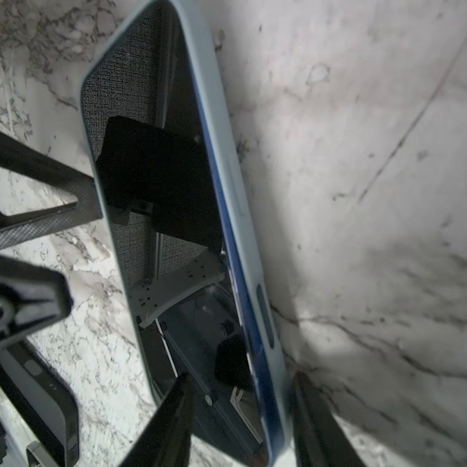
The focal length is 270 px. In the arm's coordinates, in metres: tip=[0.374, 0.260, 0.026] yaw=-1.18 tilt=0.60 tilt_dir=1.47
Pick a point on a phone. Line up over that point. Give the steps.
Phone: at (168, 175)
Spot straight below the gripper: (248, 377)
Error right in the image ≈ -0.034 m
Error up in the image ≈ 0.069 m
Image right, in the arm's axes = (cos(yaw), sin(yaw)) = (cos(-1.18), sin(-1.18)) = (0.381, -0.925)
Image up, in the arm's axes = (-sin(yaw), cos(yaw)) = (0.925, 0.381)
Move = error right × image right + error up × image up = -0.034 × (0.381, -0.925) + 0.069 × (0.925, 0.381) = (0.051, 0.058) m
Goal = tip + move = (0.374, 0.260) + (0.051, 0.058) = (0.425, 0.318) m
Length of the move = √(0.051² + 0.058²) = 0.077 m
Lined up before the move (within 0.02 m)? 0.077 ≥ 0.02, so no
